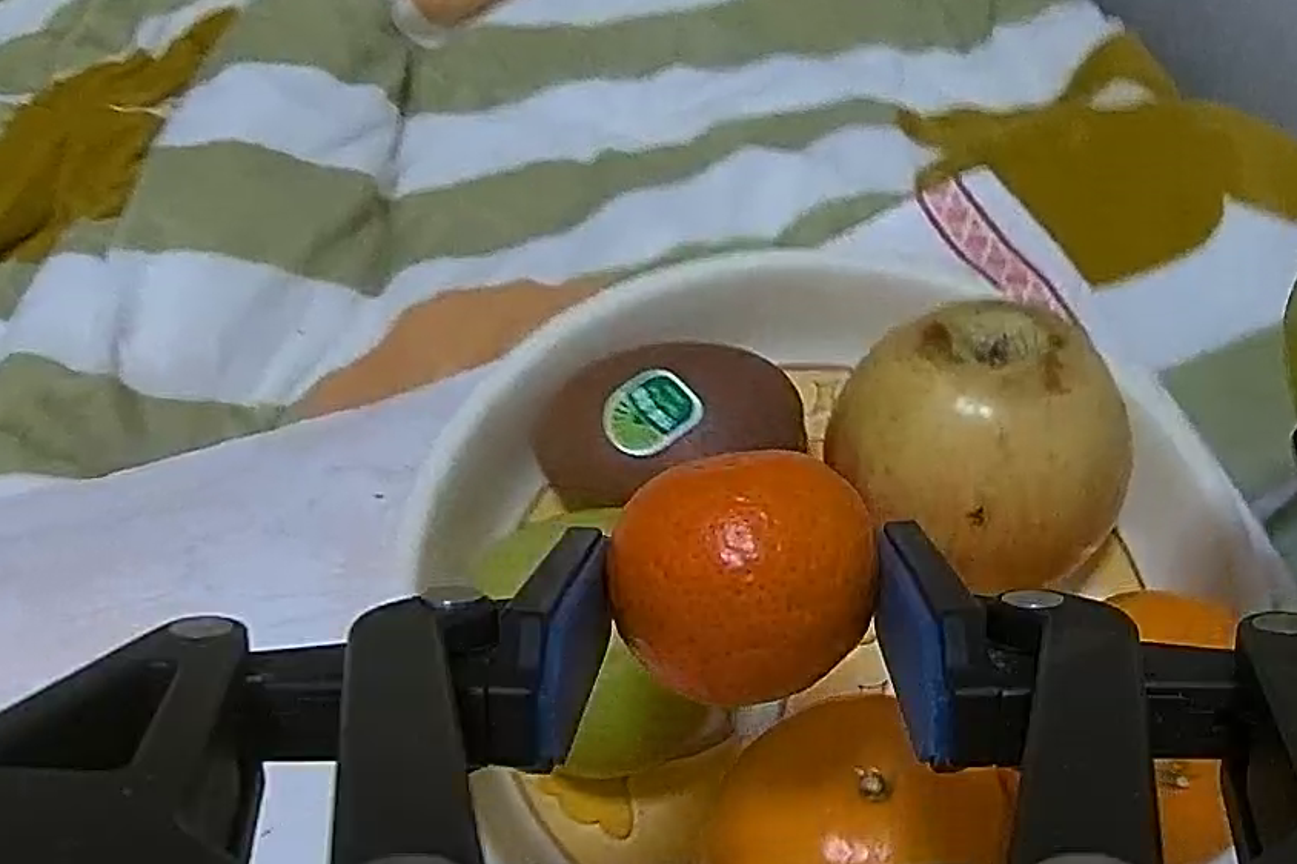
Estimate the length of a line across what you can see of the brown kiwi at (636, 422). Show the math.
True size: about 6.2 cm
Edges: (533, 454), (787, 377)
Size in the image = sqrt((787 - 533)^2 + (454 - 377)^2) = 265 px
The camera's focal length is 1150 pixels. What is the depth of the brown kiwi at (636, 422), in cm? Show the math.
Depth = focal length * true size / size in the image = 1150 * 6.2 / 265 = 26.9 cm
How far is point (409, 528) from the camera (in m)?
0.241
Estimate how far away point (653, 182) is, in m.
0.628
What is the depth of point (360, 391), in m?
0.511
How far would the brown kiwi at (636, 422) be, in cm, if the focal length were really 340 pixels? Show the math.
Depth = focal length * true size / size in the image = 340 * 6.2 / 265 = 8.0 cm
